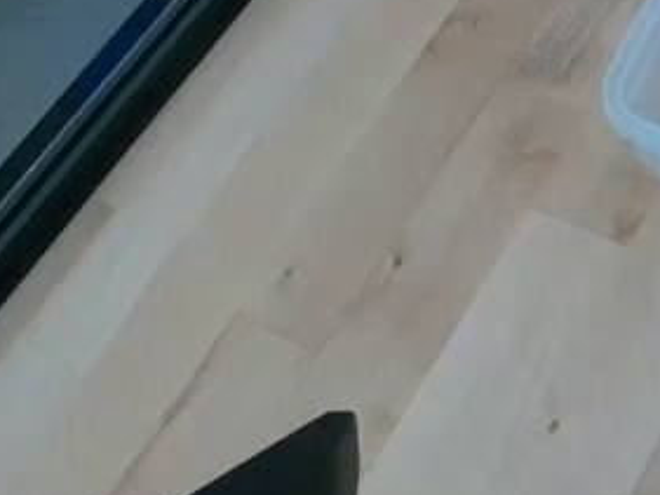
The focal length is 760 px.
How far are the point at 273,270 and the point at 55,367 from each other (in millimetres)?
109

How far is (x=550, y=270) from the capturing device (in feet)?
1.015

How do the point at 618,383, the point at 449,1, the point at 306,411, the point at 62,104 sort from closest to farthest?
the point at 618,383 → the point at 306,411 → the point at 449,1 → the point at 62,104

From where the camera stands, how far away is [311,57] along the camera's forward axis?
16.30 inches

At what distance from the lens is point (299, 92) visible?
405 millimetres

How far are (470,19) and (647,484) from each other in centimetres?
24.6

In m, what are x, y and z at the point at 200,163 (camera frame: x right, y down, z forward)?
(-0.061, -0.041, 0.403)

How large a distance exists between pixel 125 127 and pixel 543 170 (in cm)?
21.7

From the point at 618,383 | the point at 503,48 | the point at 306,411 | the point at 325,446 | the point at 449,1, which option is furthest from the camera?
the point at 449,1

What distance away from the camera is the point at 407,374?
1.017ft

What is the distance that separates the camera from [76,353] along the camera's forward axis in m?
0.373

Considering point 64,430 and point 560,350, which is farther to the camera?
point 64,430

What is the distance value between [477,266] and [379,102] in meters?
0.107

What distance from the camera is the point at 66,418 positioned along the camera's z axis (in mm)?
358

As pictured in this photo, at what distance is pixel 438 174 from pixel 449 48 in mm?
75

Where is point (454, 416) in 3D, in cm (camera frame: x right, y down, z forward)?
(4.9, 6.7, 29.4)

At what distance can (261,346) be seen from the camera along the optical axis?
1.119ft

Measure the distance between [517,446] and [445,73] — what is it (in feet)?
0.624

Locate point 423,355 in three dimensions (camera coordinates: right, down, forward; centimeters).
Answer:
(3.9, 4.5, 31.1)

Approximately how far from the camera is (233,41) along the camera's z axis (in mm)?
438

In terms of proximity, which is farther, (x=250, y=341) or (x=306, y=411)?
(x=250, y=341)

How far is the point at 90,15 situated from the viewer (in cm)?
189.1

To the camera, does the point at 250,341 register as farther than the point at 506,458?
Yes
